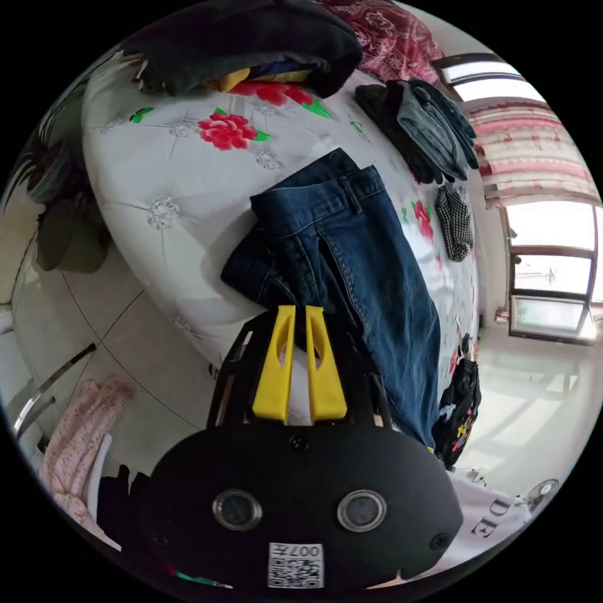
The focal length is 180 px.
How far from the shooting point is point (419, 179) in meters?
0.48

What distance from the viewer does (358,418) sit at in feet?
0.19

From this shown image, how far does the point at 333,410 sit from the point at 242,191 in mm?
242

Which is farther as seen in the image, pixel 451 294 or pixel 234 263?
pixel 451 294

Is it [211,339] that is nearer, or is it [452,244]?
[211,339]

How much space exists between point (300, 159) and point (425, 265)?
1.578ft

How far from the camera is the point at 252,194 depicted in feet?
0.64

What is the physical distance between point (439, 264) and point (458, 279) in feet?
1.39

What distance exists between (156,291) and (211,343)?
0.09 metres

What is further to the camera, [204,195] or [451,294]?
[451,294]

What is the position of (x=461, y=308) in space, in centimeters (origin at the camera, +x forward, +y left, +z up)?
(84.7, -99.0, -1.3)

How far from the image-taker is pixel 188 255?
0.538ft

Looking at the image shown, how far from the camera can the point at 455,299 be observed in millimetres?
727

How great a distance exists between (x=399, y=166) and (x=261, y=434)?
0.69m

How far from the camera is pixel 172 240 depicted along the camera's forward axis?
152 millimetres

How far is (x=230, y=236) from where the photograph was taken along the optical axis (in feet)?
0.61

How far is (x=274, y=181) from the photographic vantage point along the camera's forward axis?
21.3 cm

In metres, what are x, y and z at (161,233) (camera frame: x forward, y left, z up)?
(0.145, 0.156, 0.079)

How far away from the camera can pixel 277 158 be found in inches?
8.33

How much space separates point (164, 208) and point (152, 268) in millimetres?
69

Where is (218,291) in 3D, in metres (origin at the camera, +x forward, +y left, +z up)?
(0.185, 0.097, 0.017)
